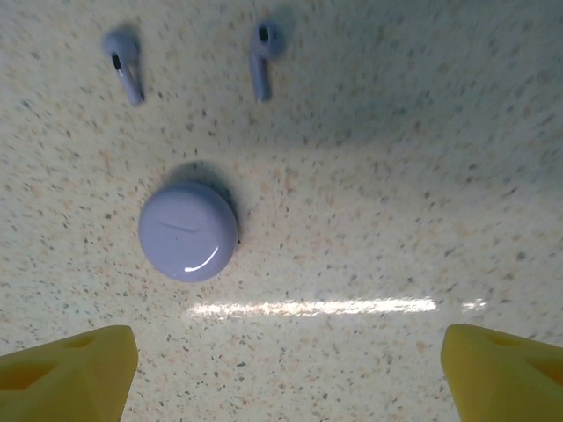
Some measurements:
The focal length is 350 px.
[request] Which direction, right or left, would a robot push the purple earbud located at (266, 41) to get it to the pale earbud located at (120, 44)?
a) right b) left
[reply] b) left
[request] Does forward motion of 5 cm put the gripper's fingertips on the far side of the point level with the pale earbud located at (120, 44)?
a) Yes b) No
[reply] b) No
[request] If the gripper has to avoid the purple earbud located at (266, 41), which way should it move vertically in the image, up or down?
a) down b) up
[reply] a) down
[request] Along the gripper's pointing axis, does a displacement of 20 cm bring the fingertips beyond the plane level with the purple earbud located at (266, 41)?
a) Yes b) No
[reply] a) Yes
